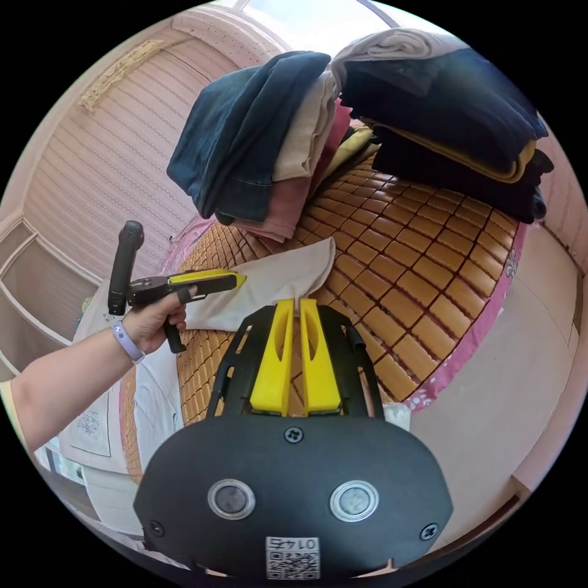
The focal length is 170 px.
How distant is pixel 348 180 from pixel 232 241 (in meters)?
0.32

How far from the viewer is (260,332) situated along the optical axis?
0.291 ft

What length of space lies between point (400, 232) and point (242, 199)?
0.665 ft

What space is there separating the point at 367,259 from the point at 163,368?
20.83 inches

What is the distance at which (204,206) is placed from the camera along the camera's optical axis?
0.648ft

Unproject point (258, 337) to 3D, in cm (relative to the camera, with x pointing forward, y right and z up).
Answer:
(8.5, -1.9, -1.9)

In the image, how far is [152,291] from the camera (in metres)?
0.17

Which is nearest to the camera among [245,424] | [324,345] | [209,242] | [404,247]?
[245,424]

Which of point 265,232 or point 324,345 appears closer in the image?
point 324,345

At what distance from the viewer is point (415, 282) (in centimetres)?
13.8

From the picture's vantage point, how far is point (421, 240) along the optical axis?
0.485 feet

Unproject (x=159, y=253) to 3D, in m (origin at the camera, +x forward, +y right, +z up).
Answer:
(1.491, -1.471, 0.496)

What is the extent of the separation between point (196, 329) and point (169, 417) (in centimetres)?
21.7

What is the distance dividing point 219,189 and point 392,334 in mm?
256

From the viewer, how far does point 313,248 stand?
0.22 meters

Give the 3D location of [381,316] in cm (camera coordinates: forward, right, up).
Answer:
(14.6, 8.0, -1.6)

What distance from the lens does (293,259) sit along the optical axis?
238 mm

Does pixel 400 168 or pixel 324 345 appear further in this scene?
pixel 400 168

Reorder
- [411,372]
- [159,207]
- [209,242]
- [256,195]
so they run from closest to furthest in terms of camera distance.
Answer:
[411,372]
[256,195]
[209,242]
[159,207]

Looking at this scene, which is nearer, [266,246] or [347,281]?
[347,281]

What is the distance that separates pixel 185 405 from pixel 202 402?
74 millimetres

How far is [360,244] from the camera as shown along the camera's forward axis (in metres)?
0.19

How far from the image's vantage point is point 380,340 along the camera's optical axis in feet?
0.45
